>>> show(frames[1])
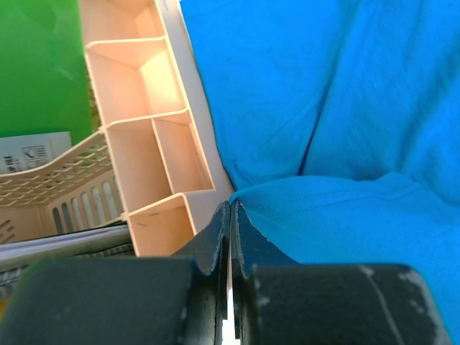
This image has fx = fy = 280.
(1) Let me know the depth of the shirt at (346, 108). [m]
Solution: The camera is 0.237 metres from the shirt at (346, 108).
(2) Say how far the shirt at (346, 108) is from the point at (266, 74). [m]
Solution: 0.081 metres or so.
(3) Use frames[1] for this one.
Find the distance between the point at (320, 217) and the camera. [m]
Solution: About 0.230 metres from the camera.
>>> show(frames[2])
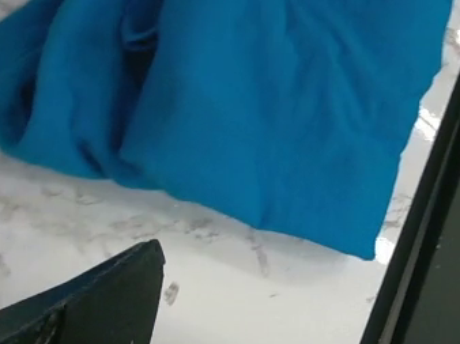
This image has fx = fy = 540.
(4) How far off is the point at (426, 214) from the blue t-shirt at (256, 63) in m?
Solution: Roughly 0.193 metres in a straight line.
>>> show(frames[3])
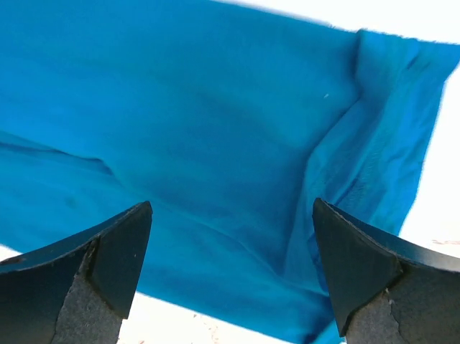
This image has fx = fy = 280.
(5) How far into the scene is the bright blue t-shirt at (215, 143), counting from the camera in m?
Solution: 0.172 metres.
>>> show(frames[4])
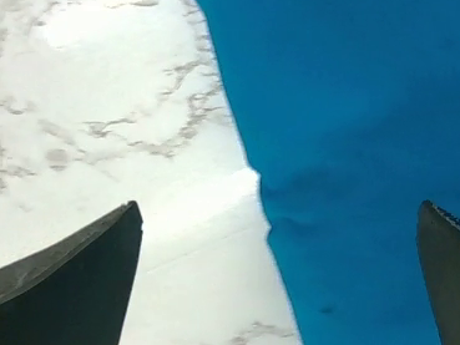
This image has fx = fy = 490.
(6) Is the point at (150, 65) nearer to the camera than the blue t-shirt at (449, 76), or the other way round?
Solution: The blue t-shirt at (449, 76).
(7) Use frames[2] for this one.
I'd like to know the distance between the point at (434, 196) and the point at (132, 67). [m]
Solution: Straight line: 0.245 metres.
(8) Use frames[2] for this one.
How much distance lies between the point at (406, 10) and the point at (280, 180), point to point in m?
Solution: Approximately 0.121 metres.
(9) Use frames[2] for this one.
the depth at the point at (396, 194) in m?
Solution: Its depth is about 0.347 metres.
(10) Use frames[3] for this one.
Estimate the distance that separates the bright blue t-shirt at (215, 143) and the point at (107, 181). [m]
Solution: Straight line: 0.089 metres.
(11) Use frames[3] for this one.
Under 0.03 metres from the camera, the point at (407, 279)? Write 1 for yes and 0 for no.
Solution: 0
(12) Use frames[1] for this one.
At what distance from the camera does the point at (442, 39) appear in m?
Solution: It's 0.209 metres away.
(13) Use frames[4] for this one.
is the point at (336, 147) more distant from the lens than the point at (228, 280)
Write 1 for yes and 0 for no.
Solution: 0
